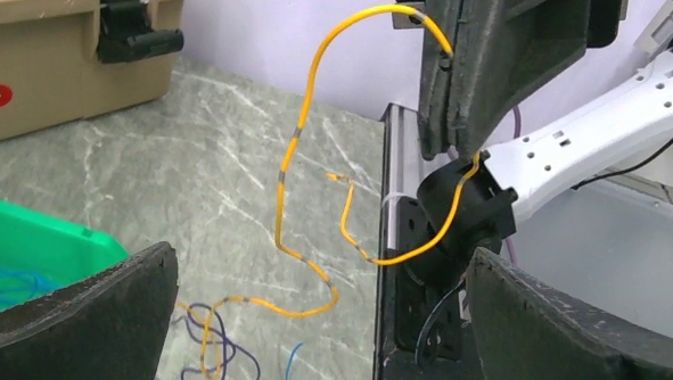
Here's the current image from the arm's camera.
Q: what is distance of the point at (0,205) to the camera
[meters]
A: 0.349 meters.
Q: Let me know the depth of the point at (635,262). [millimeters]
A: 675 millimeters.
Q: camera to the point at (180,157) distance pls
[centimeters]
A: 53.9 centimeters.
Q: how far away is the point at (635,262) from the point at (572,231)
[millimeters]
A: 101 millimeters.
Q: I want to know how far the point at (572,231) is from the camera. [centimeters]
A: 67.4 centimeters.
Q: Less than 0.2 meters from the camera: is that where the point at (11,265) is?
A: Nope.
